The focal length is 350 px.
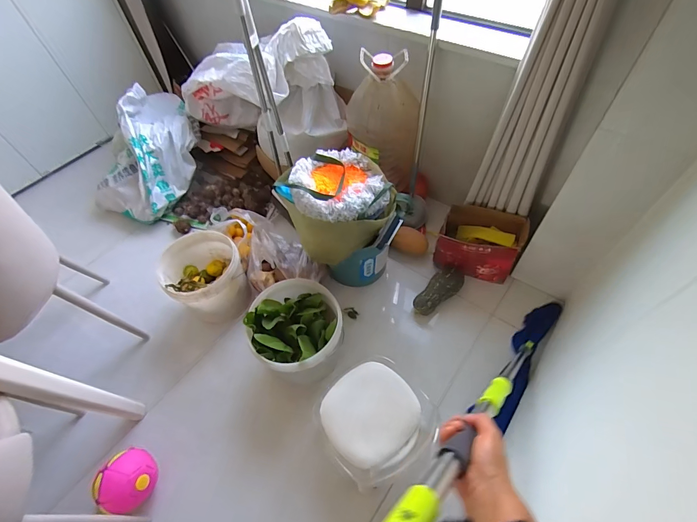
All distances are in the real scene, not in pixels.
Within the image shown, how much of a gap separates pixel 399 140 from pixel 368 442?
97.7cm

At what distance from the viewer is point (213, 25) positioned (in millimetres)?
1914

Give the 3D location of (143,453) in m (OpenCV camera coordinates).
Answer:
(-0.559, 0.526, 0.951)

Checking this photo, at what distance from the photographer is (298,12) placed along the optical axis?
120.5 cm

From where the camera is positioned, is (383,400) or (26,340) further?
(26,340)

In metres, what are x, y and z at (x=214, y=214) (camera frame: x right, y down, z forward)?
(-0.526, -0.181, 1.372)

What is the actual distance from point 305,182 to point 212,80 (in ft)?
2.620

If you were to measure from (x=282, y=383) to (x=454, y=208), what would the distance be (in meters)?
0.856

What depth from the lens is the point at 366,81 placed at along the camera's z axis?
3.761 feet

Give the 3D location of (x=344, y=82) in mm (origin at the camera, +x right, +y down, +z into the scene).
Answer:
(-17, -699, 1365)

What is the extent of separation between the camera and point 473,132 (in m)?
1.299

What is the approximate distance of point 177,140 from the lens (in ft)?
5.049

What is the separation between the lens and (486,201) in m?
1.221

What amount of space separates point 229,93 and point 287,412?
4.210 ft

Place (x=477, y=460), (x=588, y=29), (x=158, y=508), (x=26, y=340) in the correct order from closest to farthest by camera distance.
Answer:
(x=477, y=460)
(x=588, y=29)
(x=158, y=508)
(x=26, y=340)

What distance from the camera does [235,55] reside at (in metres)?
1.420

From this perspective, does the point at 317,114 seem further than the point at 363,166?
Yes

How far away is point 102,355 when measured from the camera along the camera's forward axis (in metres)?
1.380

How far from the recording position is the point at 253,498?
1.085 m

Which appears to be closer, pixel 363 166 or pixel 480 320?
pixel 363 166

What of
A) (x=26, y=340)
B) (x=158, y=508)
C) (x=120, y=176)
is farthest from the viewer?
(x=120, y=176)

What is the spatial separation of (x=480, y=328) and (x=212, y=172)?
1.408 meters

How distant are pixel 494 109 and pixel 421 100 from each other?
25.8 cm
